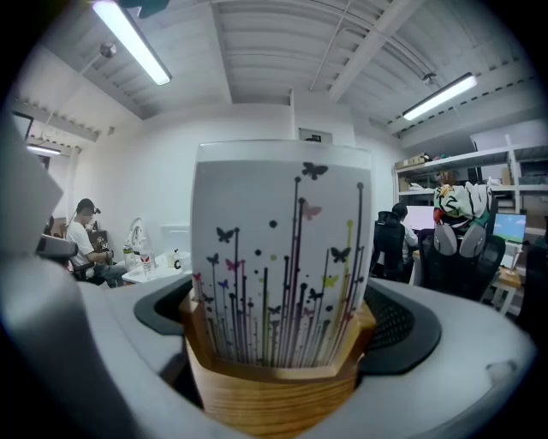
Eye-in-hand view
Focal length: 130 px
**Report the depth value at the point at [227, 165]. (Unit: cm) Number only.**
6.7

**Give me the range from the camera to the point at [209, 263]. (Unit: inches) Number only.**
2.7

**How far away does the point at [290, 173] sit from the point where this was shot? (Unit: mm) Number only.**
66

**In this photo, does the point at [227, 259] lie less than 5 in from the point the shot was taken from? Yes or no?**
yes

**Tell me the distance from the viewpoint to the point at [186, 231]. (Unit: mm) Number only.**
807

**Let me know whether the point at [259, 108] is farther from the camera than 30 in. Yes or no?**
yes

